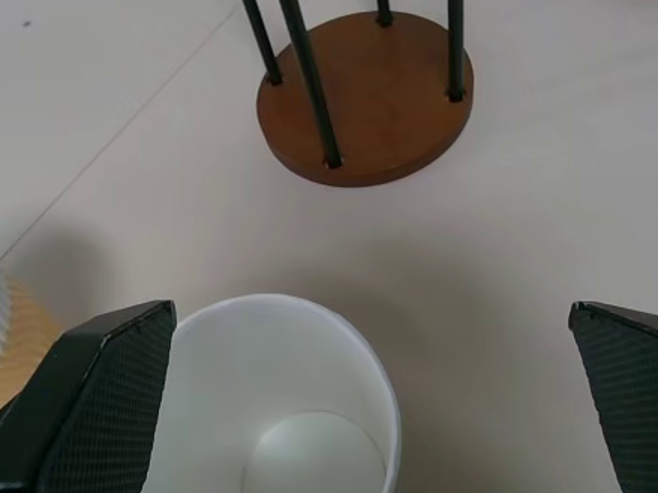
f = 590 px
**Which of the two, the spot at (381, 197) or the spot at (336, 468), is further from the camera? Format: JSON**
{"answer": "spot at (381, 197)"}

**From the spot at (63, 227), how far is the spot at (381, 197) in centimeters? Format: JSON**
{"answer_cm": 16.9}

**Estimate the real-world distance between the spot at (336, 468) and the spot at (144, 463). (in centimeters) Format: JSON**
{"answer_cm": 14.3}

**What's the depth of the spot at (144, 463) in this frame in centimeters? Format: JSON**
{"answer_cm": 8.6}

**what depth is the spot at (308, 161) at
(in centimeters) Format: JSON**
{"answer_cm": 28.8}

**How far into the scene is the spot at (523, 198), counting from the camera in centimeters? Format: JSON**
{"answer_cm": 26.0}

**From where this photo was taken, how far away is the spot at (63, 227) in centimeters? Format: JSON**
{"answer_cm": 30.9}

